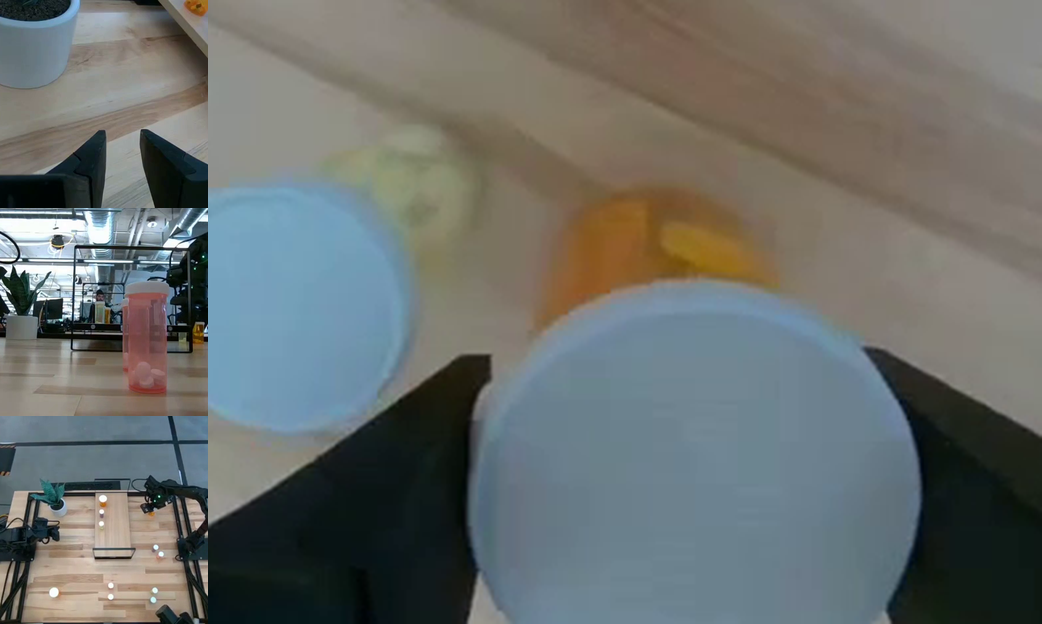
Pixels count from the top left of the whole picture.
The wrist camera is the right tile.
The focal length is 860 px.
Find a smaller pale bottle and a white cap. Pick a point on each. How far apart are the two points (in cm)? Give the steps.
Smaller pale bottle: pixel (286, 302), depth ≈ 8.2 cm
White cap: pixel (688, 485), depth ≈ 7.8 cm
Gap across the image ≈ 4.2 cm
Depth gap = 8.2 - 7.8 = 0.4 cm
Distance = sqrt(gap across the image^2 + depth gap^2) = sqrt(4.2^2 + 0.4^2) = 4.2 cm
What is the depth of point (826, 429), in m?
0.078
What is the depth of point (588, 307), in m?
0.080
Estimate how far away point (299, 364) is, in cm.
8.4
